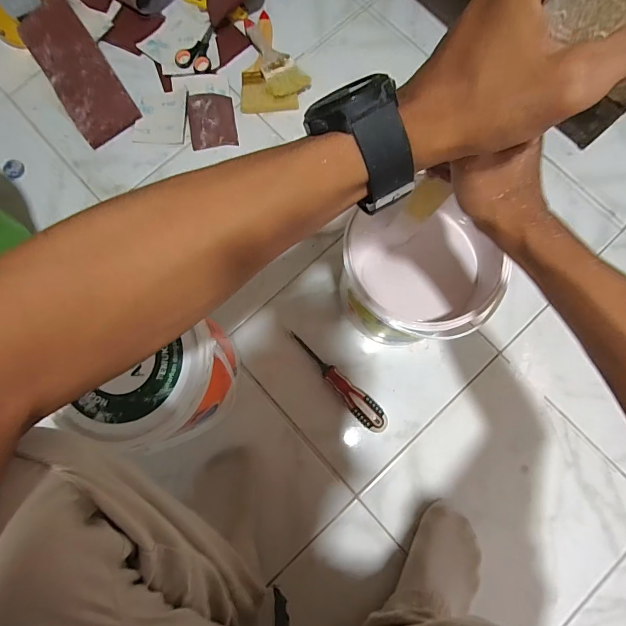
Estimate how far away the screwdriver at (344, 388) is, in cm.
56.1
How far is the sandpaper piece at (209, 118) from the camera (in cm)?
66.1
